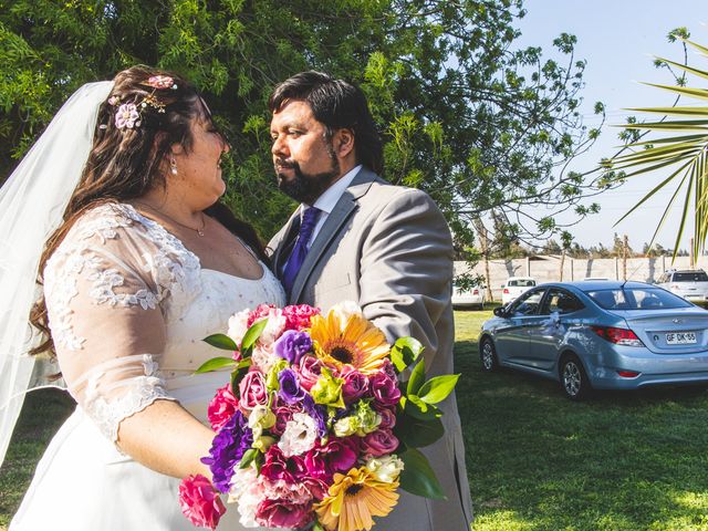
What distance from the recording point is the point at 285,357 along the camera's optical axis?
130 centimetres

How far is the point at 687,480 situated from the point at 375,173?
478cm

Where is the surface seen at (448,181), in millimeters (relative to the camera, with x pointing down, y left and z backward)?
(-888, -1005, -7109)

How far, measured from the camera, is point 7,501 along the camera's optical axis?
5703 millimetres

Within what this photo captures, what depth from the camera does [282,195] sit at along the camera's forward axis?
539cm

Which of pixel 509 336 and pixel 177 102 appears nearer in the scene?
pixel 177 102

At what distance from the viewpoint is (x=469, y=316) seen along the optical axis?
1025 inches

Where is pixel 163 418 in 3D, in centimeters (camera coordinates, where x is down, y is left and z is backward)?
(36, 44, -155)

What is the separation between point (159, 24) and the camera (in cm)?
557

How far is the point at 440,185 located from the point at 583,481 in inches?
125

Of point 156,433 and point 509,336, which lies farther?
point 509,336

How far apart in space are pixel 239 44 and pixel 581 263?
107 feet

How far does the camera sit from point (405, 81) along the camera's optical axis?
7695mm

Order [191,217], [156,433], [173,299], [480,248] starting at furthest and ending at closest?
[480,248] → [191,217] → [173,299] → [156,433]

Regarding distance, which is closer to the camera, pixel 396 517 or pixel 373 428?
pixel 373 428

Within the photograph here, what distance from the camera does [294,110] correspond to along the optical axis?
278 cm

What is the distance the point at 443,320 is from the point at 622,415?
6.98 meters

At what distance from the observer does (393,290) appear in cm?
194

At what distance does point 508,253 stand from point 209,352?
6.68 meters

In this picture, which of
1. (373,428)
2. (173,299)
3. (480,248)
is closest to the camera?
(373,428)

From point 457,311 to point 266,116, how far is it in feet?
83.2

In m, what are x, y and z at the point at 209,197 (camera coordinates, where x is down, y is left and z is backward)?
(-0.23, 0.48, -2.24)

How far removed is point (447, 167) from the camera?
7.25m
